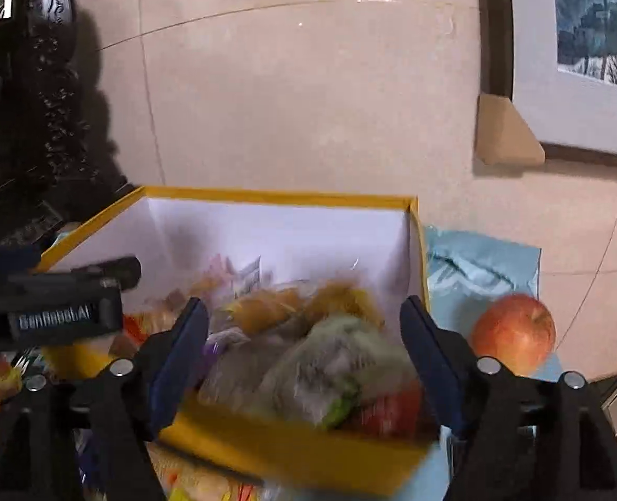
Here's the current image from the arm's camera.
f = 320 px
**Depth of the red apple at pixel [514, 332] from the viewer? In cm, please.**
20.7 centimetres

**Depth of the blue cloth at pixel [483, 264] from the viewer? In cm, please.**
35.9 centimetres

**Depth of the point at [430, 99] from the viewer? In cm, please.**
35.5 centimetres

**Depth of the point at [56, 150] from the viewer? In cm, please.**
39.4 centimetres

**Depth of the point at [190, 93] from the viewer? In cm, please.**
39.9 centimetres

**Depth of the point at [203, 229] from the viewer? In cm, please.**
36.6 centimetres

